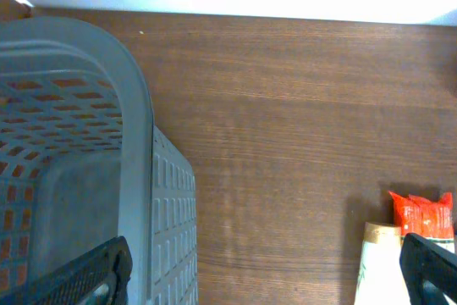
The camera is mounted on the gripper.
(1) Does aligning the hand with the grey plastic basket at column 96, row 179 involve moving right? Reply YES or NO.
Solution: NO
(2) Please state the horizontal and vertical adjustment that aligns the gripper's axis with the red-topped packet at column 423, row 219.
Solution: 8.5 inches to the right, 7.0 inches down
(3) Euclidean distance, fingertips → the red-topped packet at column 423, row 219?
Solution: 14.3 inches
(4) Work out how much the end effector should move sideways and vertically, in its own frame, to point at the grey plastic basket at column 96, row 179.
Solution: 10.7 inches to the left, 6.1 inches down
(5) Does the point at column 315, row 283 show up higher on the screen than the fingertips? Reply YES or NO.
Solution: NO
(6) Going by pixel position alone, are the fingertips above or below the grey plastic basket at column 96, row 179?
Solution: below
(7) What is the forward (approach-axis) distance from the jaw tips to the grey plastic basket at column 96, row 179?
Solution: 11.7 inches
